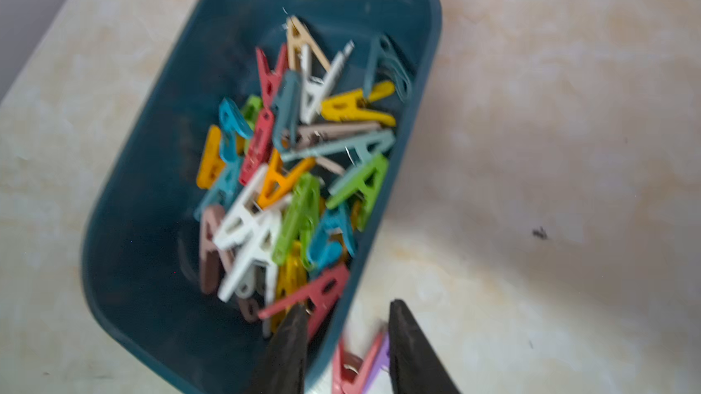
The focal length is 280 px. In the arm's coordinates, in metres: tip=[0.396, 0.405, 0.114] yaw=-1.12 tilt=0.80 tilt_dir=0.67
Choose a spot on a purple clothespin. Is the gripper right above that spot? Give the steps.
Purple clothespin: pixel (372, 373)
Going straight down, the gripper lands at: (383, 293)
Error right in the image: about -0.007 m
Error up in the image: about -0.041 m
Image right, in the arm's axes = (cos(yaw), sin(yaw)) = (cos(-1.12), sin(-1.12)) = (0.436, -0.900)
Image up, in the arm's axes = (-sin(yaw), cos(yaw)) = (0.900, 0.436)
Move = error right * image right + error up * image up = -0.007 * (0.436, -0.900) + (-0.041) * (0.900, 0.436) = (-0.040, -0.012) m
Goal = tip + move = (0.396, 0.405) + (-0.040, -0.012) = (0.356, 0.393) m
Length of the move = sqrt((-0.040)^2 + (-0.012)^2) = 0.042 m
Lined up (within 0.02 m)? 0.042 >= 0.02, so no
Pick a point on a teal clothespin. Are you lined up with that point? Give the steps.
Teal clothespin: pixel (383, 59)
Going straight down, the gripper lands at: (383, 293)
Error right in the image: about 0.006 m
Error up in the image: about 0.158 m
Image right, in the arm's axes = (cos(yaw), sin(yaw)) = (cos(-1.12), sin(-1.12)) = (0.436, -0.900)
Image up, in the arm's axes = (-sin(yaw), cos(yaw)) = (0.900, 0.436)
Move = error right * image right + error up * image up = 0.006 * (0.436, -0.900) + 0.158 * (0.900, 0.436) = (0.145, 0.063) m
Goal = tip + move = (0.396, 0.405) + (0.145, 0.063) = (0.541, 0.468) m
Length of the move = sqrt(0.145^2 + 0.063^2) = 0.158 m
Lined up (within 0.02 m)? 0.158 >= 0.02, so no
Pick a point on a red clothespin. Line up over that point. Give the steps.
Red clothespin: pixel (323, 291)
Going straight down, the gripper lands at: (383, 293)
Error right in the image: about -0.033 m
Error up in the image: about 0.003 m
Image right, in the arm's axes = (cos(yaw), sin(yaw)) = (cos(-1.12), sin(-1.12)) = (0.436, -0.900)
Image up, in the arm's axes = (-sin(yaw), cos(yaw)) = (0.900, 0.436)
Move = error right * image right + error up * image up = -0.033 * (0.436, -0.900) + 0.003 * (0.900, 0.436) = (-0.012, 0.031) m
Goal = tip + move = (0.396, 0.405) + (-0.012, 0.031) = (0.384, 0.436) m
Length of the move = sqrt((-0.012)^2 + 0.031^2) = 0.033 m
Lined up to begin with (within 0.02 m)? 0.033 >= 0.02, so no
